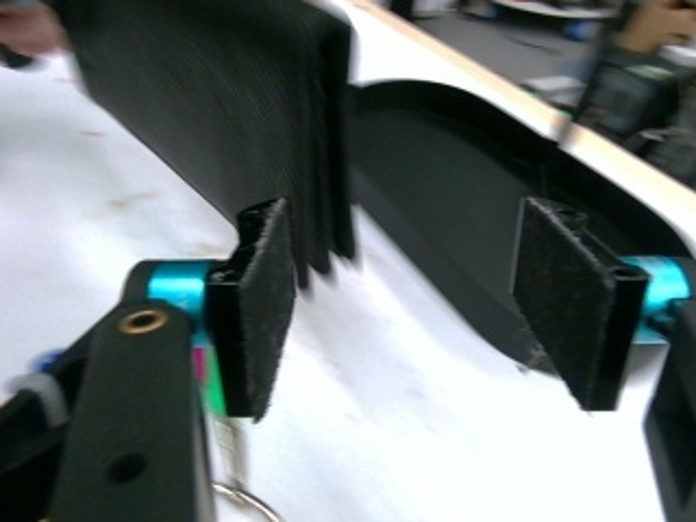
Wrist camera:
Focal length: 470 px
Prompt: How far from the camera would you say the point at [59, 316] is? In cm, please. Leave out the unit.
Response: 24.5

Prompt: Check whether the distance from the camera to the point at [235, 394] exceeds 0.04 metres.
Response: yep

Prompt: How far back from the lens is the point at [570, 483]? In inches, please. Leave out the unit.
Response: 8.0

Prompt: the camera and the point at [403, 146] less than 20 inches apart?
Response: yep

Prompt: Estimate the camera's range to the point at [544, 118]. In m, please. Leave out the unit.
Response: 0.464

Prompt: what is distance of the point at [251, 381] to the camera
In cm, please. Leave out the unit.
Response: 8.2

